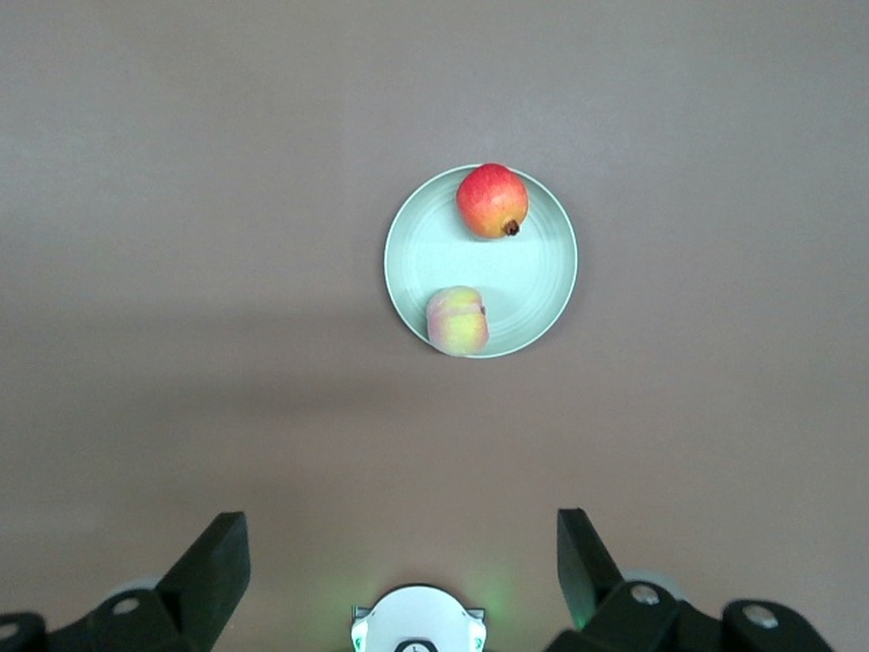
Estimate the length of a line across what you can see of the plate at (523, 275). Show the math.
Physical span ≈ 22.4 cm
Edges: (389, 229), (572, 290)
Span in the image = √((572 − 389)² + (290 − 229)²) = 193 px
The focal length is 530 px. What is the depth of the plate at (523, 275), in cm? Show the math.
Depth = focal length × physical span / span in the image = 530 × 22.4 / 193 = 61.5 cm
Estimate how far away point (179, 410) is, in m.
0.668
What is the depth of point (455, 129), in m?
0.599
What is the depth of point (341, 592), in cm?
72.4
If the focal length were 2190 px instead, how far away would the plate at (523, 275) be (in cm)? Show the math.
Depth = focal length × physical span / span in the image = 2190 × 22.4 / 193 = 254.2 cm
